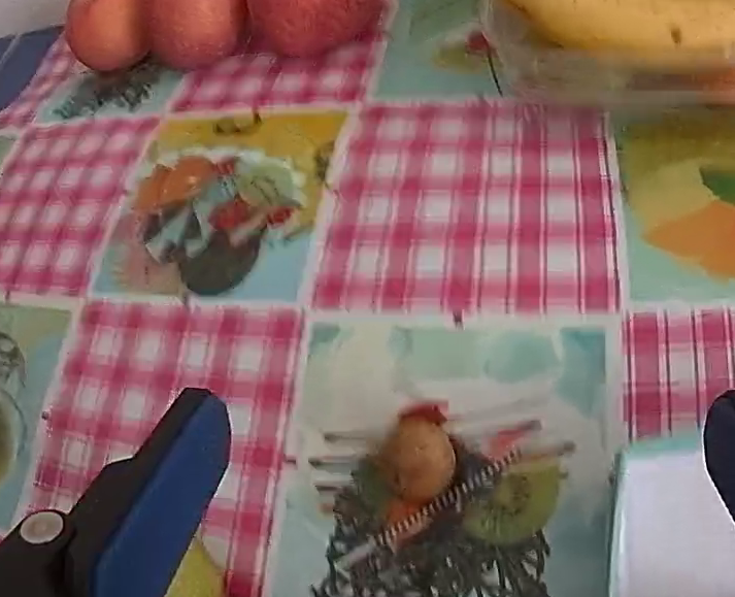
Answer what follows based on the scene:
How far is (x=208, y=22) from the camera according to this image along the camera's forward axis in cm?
33.3

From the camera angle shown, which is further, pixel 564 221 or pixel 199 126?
pixel 199 126

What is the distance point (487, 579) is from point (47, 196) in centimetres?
30.4

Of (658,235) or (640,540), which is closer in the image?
(640,540)

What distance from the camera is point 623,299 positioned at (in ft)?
0.72

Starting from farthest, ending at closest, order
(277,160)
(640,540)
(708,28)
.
(277,160), (708,28), (640,540)

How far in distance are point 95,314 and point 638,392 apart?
0.24 meters

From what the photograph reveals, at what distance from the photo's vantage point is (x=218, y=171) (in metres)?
0.30

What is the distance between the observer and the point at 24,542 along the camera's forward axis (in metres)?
0.07

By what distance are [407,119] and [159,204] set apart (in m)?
0.13

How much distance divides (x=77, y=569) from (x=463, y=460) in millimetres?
160

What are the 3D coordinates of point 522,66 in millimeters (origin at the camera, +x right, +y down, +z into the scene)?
(62, -94, 238)

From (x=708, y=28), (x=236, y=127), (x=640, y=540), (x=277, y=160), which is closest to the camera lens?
(x=640, y=540)

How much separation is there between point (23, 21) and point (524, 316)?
50.1 centimetres

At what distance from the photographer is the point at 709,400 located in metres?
0.20

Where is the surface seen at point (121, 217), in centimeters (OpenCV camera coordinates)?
(-12.8, -3.9, 30.8)

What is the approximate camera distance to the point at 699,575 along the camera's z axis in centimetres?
16.8

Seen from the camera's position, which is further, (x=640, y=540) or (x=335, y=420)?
(x=335, y=420)

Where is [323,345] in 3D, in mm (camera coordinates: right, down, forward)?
(-17, 18, 245)

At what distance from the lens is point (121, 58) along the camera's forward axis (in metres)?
0.37

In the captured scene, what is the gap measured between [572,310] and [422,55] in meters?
0.18

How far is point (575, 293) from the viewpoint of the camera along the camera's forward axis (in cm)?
22.6

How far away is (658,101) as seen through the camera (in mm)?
265
